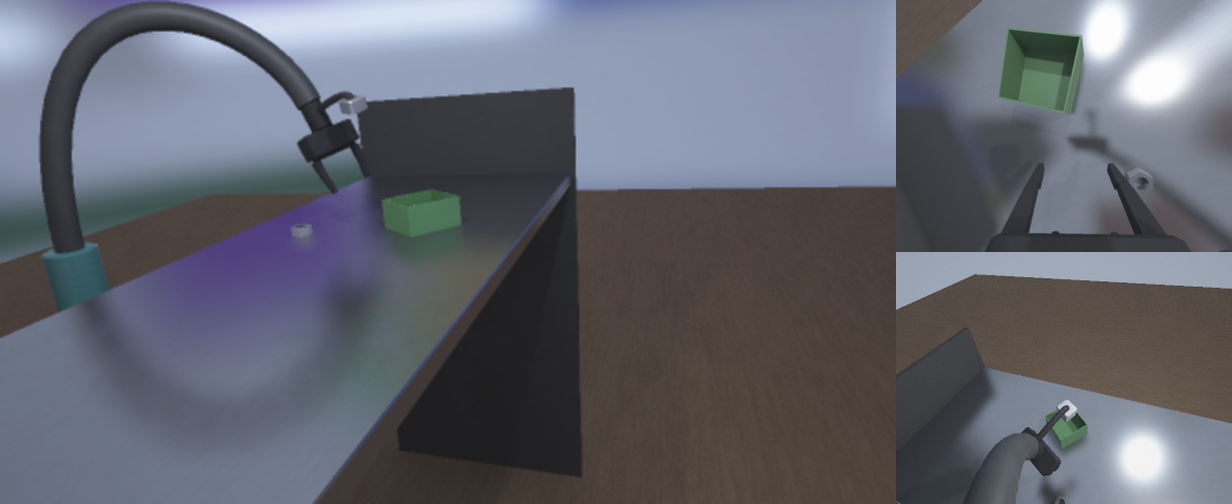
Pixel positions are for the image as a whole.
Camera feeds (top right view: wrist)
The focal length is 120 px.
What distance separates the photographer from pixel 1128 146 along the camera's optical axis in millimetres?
203

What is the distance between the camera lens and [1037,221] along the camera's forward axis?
25.5cm

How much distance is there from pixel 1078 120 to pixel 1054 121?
4.6 cm

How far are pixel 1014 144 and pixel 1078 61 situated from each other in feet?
0.63

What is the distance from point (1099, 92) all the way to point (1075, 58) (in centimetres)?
7.2

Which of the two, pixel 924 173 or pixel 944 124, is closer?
pixel 944 124

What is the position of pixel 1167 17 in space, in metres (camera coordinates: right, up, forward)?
(0.150, 0.158, 0.176)

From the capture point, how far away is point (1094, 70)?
8.00 inches

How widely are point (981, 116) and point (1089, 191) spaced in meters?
0.27

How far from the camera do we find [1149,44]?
18.3 centimetres

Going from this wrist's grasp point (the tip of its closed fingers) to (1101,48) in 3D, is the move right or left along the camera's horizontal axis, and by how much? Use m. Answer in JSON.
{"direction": "right", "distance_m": 0.048}

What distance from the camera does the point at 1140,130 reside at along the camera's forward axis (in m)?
0.20

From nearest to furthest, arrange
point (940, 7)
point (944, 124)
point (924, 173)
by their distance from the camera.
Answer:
1. point (944, 124)
2. point (924, 173)
3. point (940, 7)

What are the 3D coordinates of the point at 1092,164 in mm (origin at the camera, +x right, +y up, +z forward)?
(51, -69, 219)

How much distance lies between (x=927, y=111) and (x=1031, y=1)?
336mm

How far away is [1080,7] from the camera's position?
0.653 feet

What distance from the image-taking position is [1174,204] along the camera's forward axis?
0.20 m

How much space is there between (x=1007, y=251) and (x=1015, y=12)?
0.32m

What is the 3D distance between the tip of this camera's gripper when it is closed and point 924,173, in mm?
420

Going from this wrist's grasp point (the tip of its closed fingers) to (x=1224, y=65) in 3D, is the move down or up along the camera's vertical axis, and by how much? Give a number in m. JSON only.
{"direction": "up", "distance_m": 0.131}

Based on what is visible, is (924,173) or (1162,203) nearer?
(1162,203)

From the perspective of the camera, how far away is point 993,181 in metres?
0.27

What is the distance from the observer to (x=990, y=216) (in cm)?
28.0

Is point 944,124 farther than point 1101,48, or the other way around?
point 944,124

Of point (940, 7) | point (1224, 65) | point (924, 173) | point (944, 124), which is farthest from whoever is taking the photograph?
point (940, 7)

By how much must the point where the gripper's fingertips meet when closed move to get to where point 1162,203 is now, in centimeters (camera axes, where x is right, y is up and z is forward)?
(14.8, -8.1, 5.8)

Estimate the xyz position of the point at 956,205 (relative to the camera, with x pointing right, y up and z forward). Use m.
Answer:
(-0.267, -0.196, 0.300)
